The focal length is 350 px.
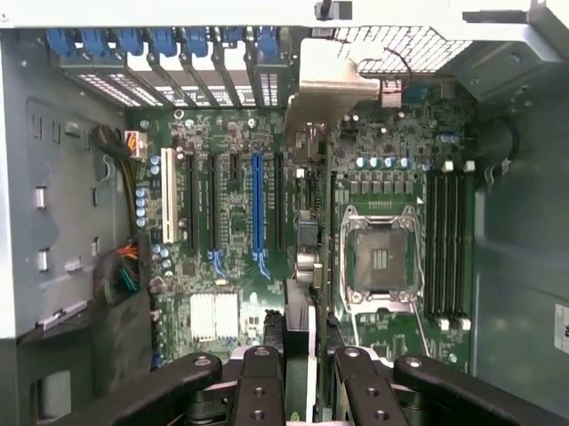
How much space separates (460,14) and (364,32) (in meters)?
0.05

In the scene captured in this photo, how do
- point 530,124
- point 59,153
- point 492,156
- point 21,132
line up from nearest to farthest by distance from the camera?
point 21,132 < point 59,153 < point 530,124 < point 492,156

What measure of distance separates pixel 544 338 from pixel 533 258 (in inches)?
2.20

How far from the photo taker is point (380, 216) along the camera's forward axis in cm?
33.0

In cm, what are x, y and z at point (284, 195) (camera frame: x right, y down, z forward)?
(0.1, -2.0, 33.0)

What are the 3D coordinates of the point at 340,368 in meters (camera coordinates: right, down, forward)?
(0.016, 0.042, 0.097)

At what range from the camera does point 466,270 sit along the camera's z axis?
0.34 m

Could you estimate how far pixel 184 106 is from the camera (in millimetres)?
319

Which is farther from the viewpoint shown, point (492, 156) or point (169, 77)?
point (492, 156)

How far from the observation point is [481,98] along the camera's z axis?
277mm

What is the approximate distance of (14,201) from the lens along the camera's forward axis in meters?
0.19

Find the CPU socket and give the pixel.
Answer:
[380, 257]

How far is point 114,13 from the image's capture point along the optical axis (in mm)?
174

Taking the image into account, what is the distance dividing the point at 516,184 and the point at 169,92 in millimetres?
286

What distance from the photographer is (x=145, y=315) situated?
0.30 m

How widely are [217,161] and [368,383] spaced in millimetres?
270

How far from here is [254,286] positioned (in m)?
0.34

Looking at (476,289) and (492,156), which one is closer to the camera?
(492,156)
